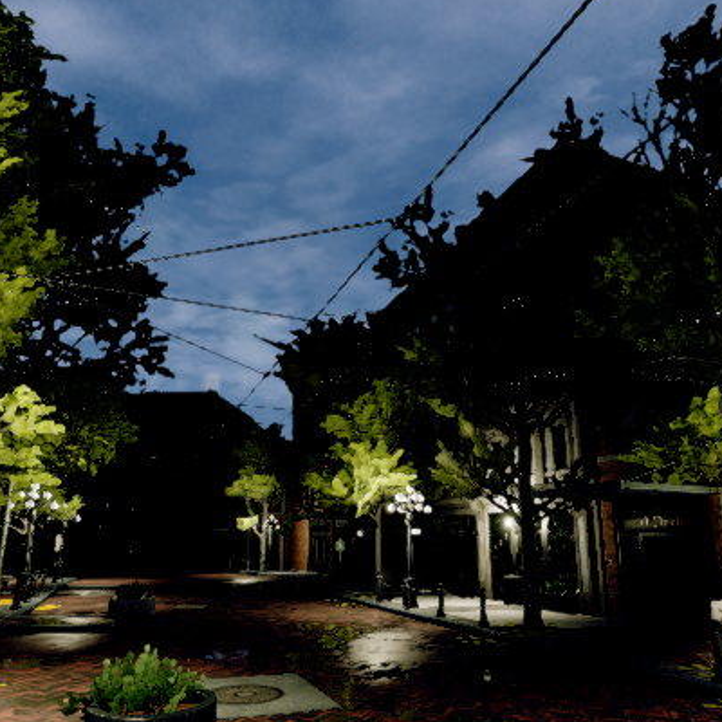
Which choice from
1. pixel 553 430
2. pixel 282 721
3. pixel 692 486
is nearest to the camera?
pixel 282 721

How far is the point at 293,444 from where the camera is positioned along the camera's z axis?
1767 inches

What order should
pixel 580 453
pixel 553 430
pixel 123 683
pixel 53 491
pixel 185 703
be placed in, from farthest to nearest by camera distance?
pixel 53 491
pixel 553 430
pixel 580 453
pixel 185 703
pixel 123 683

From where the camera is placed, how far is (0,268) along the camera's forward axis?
32.1 ft

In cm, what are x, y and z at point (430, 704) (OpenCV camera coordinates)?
(88, 438, 695)

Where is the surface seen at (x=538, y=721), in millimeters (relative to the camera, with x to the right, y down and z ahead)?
(2059, 4193, 6349)

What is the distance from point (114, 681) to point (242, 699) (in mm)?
3166

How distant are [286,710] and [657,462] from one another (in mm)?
7050

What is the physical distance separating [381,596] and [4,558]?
123 feet

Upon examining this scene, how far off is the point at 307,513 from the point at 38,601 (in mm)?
22466

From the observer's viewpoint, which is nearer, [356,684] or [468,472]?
[356,684]

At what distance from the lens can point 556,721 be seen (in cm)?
636

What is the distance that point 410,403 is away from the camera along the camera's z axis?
21.2 m

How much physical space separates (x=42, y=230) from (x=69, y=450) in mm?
7187

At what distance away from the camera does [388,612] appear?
1666 cm

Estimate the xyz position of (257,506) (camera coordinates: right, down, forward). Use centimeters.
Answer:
(-815, 1163, 4443)

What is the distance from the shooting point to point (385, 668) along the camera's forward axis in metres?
9.01

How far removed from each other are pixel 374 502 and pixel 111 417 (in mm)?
9165

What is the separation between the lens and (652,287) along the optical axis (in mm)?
9370

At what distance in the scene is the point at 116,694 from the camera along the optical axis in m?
4.41

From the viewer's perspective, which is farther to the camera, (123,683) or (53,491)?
(53,491)

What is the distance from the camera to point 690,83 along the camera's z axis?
32.7ft
